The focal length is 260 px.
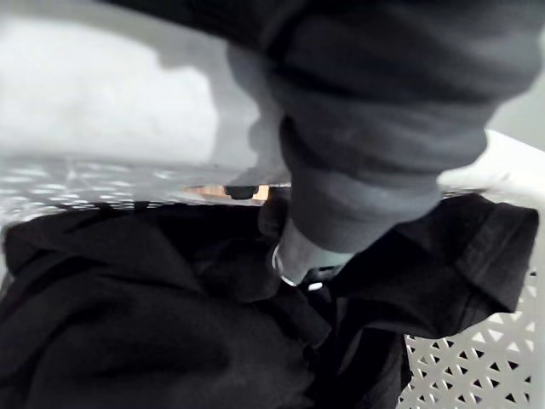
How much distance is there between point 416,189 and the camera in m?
0.058

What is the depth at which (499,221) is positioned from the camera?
0.116m

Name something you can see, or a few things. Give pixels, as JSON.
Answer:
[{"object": "black clothes", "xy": [129, 325]}]

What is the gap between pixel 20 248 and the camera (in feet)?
0.402

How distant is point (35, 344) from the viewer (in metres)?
0.107

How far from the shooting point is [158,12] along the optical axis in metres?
0.050

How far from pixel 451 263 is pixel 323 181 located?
0.101m

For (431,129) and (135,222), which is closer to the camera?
(431,129)

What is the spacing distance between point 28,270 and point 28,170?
8.7 centimetres

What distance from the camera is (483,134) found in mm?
50

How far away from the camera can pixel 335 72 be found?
4.6cm

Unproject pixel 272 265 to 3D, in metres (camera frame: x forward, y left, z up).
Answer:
(0.099, 0.002, -0.020)

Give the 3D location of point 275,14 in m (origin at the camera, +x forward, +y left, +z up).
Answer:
(0.045, 0.000, 0.035)

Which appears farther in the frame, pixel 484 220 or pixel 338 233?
pixel 484 220

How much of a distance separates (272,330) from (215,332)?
0.030 m

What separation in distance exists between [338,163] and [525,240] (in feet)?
0.406

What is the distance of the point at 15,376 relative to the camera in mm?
105

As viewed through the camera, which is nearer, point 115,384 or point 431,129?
point 431,129
